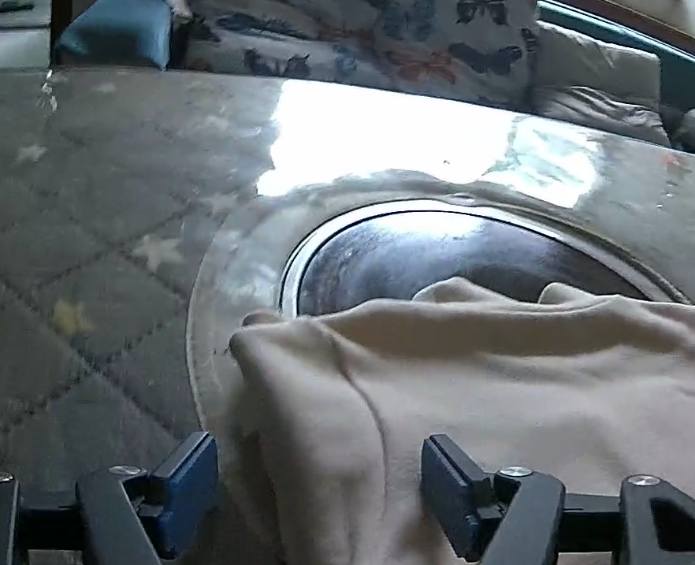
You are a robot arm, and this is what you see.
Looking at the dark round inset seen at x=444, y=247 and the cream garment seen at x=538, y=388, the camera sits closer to the cream garment.
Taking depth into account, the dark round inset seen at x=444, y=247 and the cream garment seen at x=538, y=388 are 13.0 centimeters apart.
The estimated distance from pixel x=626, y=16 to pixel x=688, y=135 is 63.8 centimeters.
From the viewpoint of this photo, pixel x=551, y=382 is 22.0 centimeters away.
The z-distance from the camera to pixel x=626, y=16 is 217.8 centimeters.
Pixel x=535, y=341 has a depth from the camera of 23.9 centimeters.
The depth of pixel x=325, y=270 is 28.9 centimeters.
